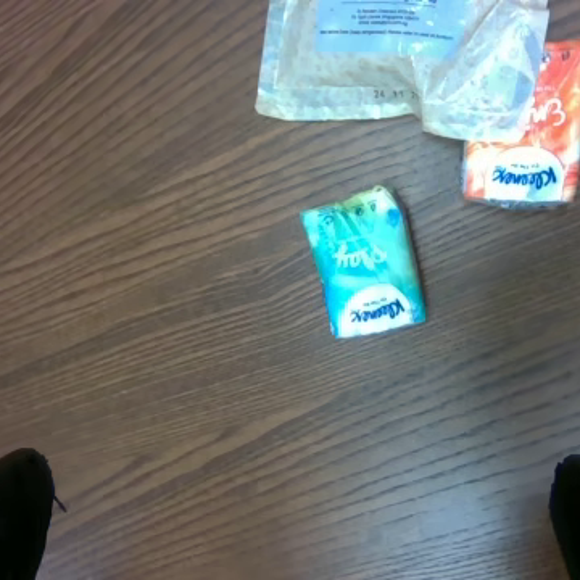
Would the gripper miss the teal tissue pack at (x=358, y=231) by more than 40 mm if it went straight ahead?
No
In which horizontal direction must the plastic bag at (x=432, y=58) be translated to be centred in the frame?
Left
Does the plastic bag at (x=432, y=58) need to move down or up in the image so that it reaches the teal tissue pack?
Down
